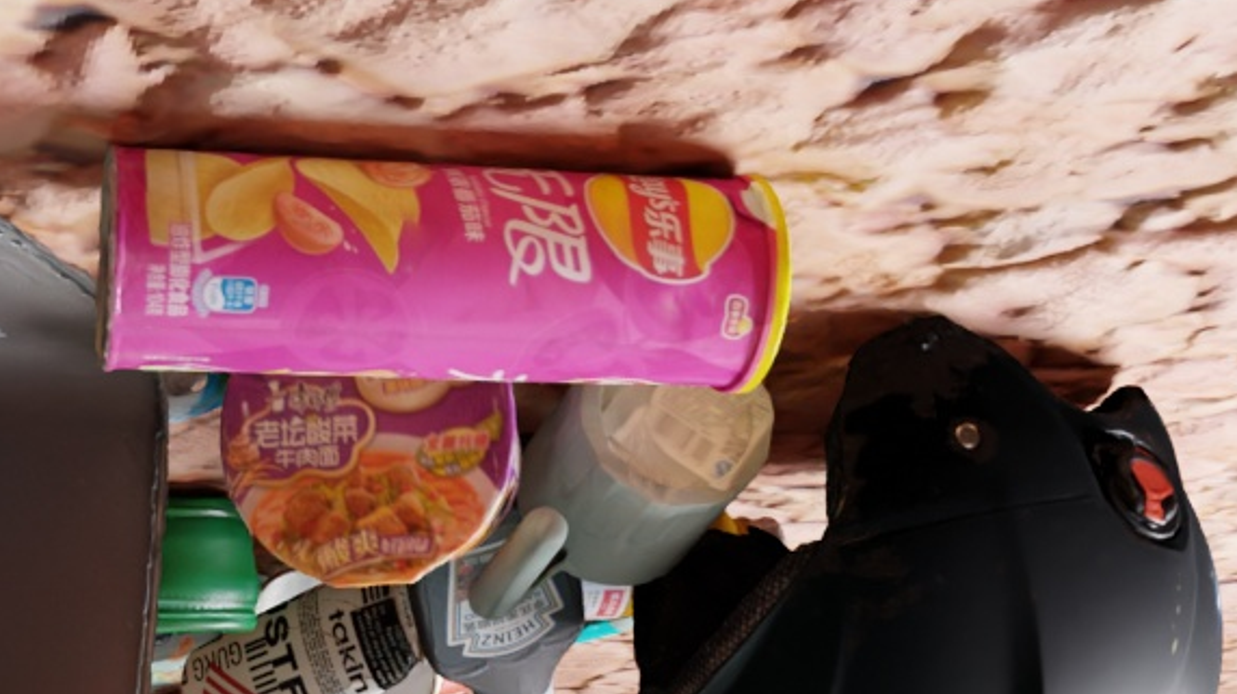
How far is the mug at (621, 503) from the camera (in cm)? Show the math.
Edges: (471, 609), (768, 394)
Physical size across the view ≈ 14.9 cm
Size in pixels = sqrt((768 - 471)^2 + (609 - 394)^2) = 367 px
Focal length ≈ 1980 px
Depth = focal length * physical size / size in pixels = 1980 * 14.9 / 367 = 80.4 cm
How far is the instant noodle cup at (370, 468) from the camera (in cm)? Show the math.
Edges: (223, 468), (519, 468)
Physical size across the view ≈ 11.3 cm
Size in pixels = 519 - 223 = 296 px
Depth = focal length * physical size / size in pixels = 1980 * 11.3 / 296 = 75.6 cm
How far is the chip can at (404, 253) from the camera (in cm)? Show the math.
Edges: (100, 257), (790, 292)
Physical size across the view ≈ 21.7 cm
Size in pixels = sqrt((790 - 100)^2 + (292 - 257)^2) = 691 px
Depth = focal length * physical size / size in pixels = 1980 * 21.7 / 691 = 62.2 cm
